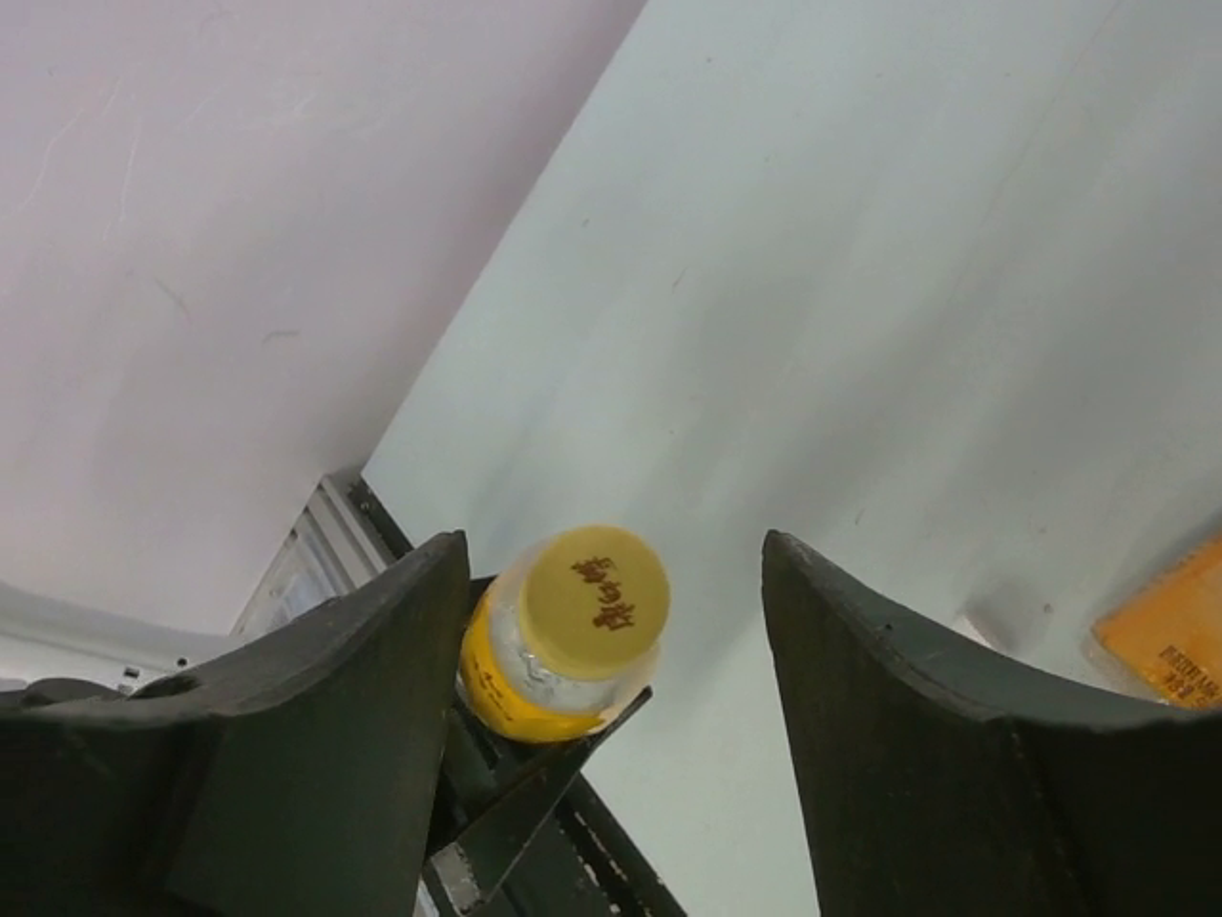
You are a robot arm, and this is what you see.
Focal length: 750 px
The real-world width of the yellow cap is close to 3.0cm.
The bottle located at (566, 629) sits 14.9cm from the camera.
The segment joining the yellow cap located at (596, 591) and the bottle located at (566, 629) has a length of 1.0cm.
